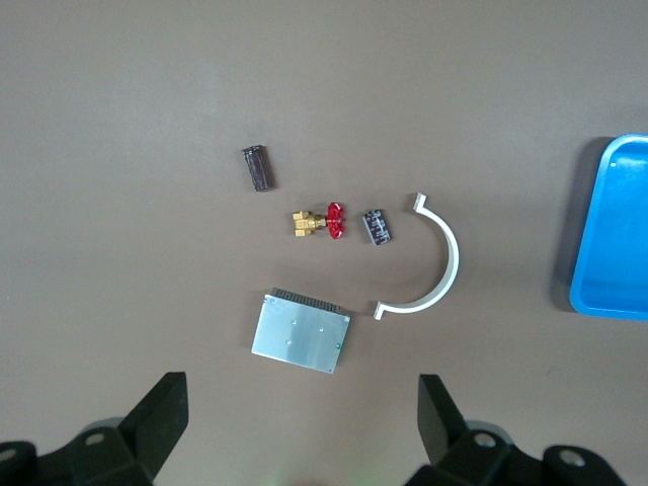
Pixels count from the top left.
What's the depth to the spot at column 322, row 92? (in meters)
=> 0.551 m
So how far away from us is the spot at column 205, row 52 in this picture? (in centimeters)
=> 54.2 cm
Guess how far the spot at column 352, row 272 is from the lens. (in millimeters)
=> 606 mm
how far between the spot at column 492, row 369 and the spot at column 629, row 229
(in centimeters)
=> 29.3 cm
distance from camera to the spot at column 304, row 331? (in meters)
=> 0.587 m
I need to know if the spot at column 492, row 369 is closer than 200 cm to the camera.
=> yes
